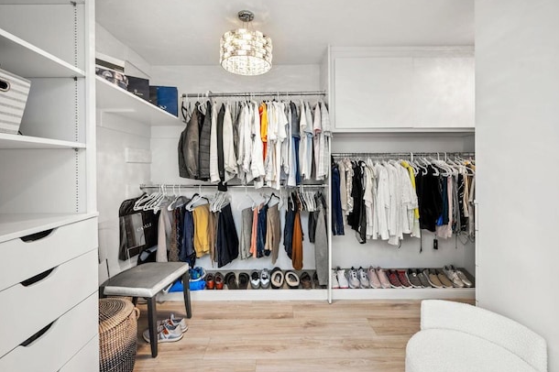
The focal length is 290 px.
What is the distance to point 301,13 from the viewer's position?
214cm

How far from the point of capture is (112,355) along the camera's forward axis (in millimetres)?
1584

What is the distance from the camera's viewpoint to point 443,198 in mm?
2752

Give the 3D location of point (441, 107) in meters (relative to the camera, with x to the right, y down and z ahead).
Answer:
(1.53, -0.74, 2.77)

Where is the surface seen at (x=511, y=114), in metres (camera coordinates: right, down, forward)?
(1.10, -0.34, 1.39)

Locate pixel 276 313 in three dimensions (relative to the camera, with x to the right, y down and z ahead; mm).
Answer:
(-29, 1096, 2520)

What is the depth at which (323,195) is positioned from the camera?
9.81ft

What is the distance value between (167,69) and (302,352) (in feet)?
9.84

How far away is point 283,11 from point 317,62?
110cm

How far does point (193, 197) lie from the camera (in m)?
3.03

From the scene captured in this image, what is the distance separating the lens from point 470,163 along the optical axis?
9.42 feet

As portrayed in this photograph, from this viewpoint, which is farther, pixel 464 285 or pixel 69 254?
pixel 464 285

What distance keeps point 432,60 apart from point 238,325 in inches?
115

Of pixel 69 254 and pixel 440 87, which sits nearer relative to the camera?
pixel 69 254

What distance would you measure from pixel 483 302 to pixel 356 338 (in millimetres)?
909

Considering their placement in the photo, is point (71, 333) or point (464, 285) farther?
point (464, 285)

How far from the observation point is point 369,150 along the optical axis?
319cm

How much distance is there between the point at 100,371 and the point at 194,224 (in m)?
1.41

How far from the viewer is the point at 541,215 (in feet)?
4.06

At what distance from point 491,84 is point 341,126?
1.35 m

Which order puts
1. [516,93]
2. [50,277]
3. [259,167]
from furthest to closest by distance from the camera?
[259,167] > [516,93] > [50,277]

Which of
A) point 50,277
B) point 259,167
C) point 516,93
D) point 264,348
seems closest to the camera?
point 50,277

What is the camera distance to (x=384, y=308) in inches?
104
